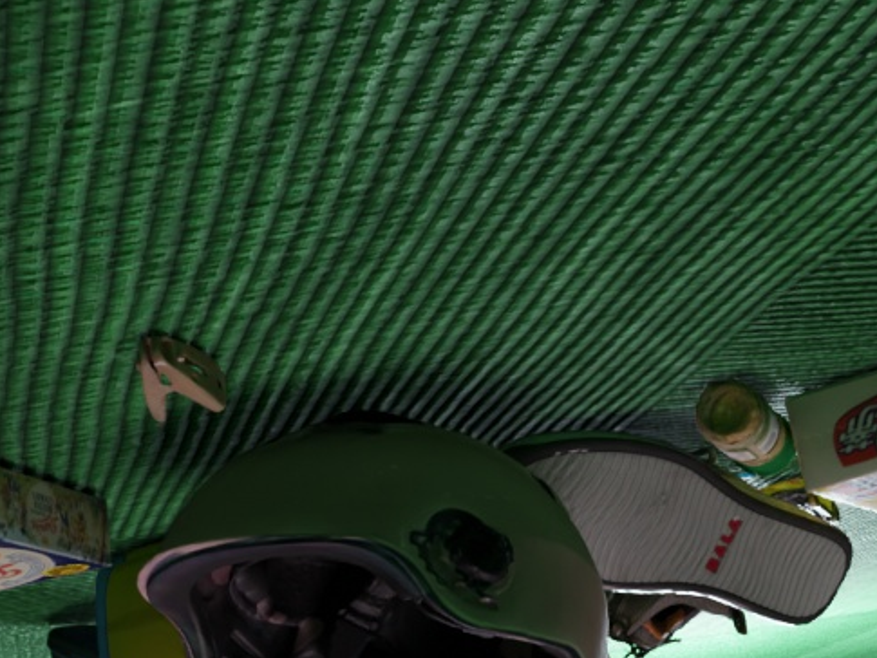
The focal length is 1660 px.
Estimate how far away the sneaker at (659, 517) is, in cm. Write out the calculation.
Edge pixels: (529, 472), (842, 530)
Actual size across the view: about 20.3 cm
Apparent size = sqrt((842 - 529)^2 + (530 - 472)^2) = 318 px
Depth = focal length * actual size / apparent size = 1660 * 20.3 / 318 = 106.0 cm
